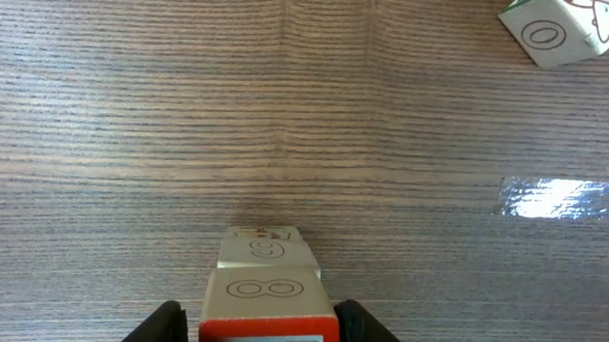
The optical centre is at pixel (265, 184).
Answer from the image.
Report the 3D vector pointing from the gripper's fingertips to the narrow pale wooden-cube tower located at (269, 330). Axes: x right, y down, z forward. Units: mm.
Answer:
(2, -3, -15)
